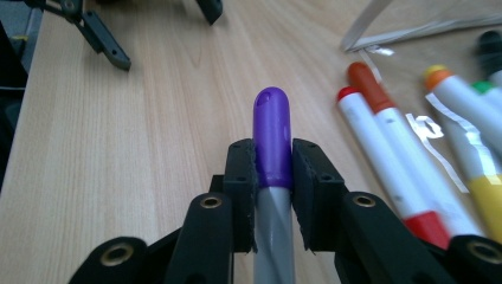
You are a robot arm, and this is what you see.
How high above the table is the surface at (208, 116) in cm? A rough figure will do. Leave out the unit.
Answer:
0
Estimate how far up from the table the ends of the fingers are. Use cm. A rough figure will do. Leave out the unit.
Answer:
4
